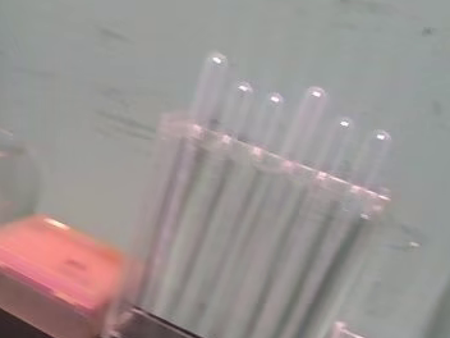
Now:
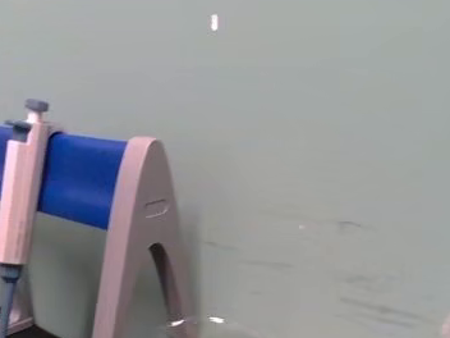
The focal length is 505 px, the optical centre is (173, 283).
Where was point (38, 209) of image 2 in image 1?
out of view
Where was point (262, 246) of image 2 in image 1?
[30, 51]
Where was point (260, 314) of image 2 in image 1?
[24, 125]
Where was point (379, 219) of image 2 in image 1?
[133, 31]
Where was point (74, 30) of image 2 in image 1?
out of view
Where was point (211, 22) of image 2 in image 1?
out of view
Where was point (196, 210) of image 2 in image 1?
out of view
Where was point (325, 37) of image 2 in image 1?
out of view
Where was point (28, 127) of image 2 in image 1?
out of view
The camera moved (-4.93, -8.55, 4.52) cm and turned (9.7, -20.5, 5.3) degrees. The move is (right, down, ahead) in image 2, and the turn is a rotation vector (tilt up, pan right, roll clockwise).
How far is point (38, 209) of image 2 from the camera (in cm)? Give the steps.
Match in image 1: out of view, so can't triangulate
Depth by eye ~ 43.5 cm
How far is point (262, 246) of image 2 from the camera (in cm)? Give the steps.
Match in image 1: (30, 51)
Lens distortion: small
With the camera's turn undone = (30, 51) rotated by (-9.7, 20.5, -5.3) degrees = (202, 160)
Shift in y = 160 - 246 = -86 px
Pixels from centre = 160 - 283 = -123 px
Depth = (focal length * move down - pixels from centre * move ahead) / shift = (505 * (-8.55) - (-123) * 4.52) / (-86) = (-4317.75 - (-555.96)) / (-86) = -3761.79 / (-86) = 43.7 cm
